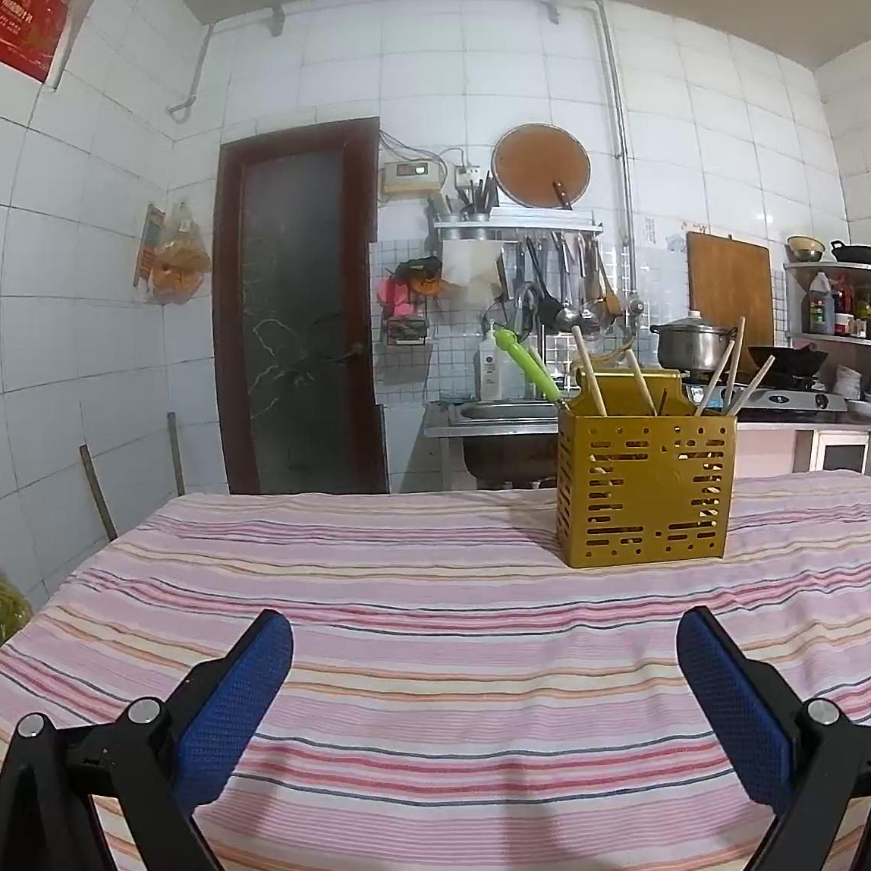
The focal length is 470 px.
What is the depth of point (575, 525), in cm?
38.9
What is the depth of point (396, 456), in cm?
171.2
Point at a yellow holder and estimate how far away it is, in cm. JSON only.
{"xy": [643, 487], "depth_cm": 37.8}
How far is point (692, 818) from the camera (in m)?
0.15
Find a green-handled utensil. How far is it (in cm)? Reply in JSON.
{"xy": [504, 336], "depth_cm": 40.3}
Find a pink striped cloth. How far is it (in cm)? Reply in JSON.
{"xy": [483, 757], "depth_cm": 19.5}
